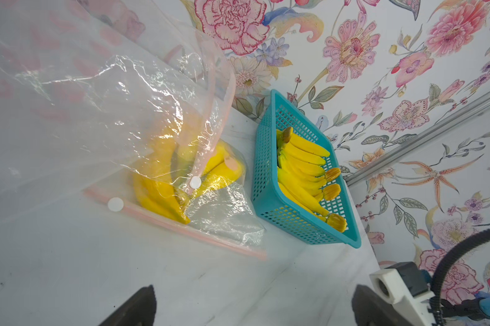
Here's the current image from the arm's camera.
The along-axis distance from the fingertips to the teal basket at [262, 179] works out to 0.30 m.
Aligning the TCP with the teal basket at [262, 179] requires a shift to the right.
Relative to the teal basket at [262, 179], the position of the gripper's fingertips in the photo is lower.
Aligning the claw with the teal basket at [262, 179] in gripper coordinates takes 0.02 m to the right and 0.09 m down.
